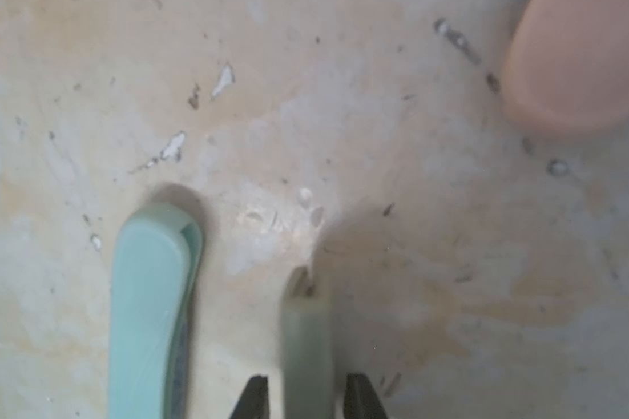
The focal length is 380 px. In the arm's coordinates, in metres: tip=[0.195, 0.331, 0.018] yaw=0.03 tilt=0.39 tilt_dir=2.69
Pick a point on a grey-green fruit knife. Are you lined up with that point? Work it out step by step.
Grey-green fruit knife: pixel (307, 335)
Going straight down, the gripper lands at: (313, 382)
Offset right in the image ≈ 0.002 m
Offset up in the image ≈ 0.020 m
Image right, in the arm's axes = (cos(yaw), sin(yaw)) = (cos(0.03), sin(0.03)) = (1.000, 0.030)
Image up, in the arm's axes = (-sin(yaw), cos(yaw)) = (-0.030, 1.000)
Move = offset right × image right + offset up × image up = 0.002 × (1.000, 0.030) + 0.020 × (-0.030, 1.000) = (0.001, 0.020) m
Goal = tip + move = (0.195, 0.331) + (0.001, 0.020) = (0.196, 0.351) m
Length of the move = √(0.001² + 0.020²) = 0.02002 m
Lined up (within 0.02 m)? 0.02002 ≥ 0.02, so no
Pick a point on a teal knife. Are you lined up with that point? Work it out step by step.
Teal knife: pixel (150, 347)
Going straight down, the gripper lands at: (313, 382)
Offset right in the image ≈ -0.044 m
Offset up in the image ≈ 0.003 m
Image right, in the arm's axes = (cos(yaw), sin(yaw)) = (cos(0.03), sin(0.03)) = (1.000, 0.030)
Image up, in the arm's axes = (-sin(yaw), cos(yaw)) = (-0.030, 1.000)
Move = offset right × image right + offset up × image up = -0.044 × (1.000, 0.030) + 0.003 × (-0.030, 1.000) = (-0.044, 0.002) m
Goal = tip + move = (0.195, 0.331) + (-0.044, 0.002) = (0.151, 0.333) m
Length of the move = √((-0.044)² + 0.002²) = 0.044 m
Lined up (within 0.02 m)? 0.044 ≥ 0.02, so no
